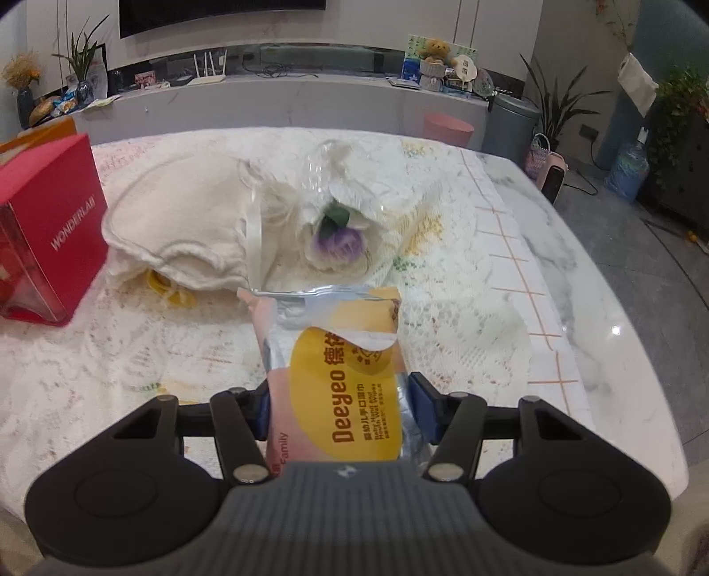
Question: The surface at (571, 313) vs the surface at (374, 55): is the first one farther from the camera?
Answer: No.

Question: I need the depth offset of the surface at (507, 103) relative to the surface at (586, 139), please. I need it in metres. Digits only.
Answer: -0.432

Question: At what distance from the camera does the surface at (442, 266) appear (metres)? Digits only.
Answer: 0.272

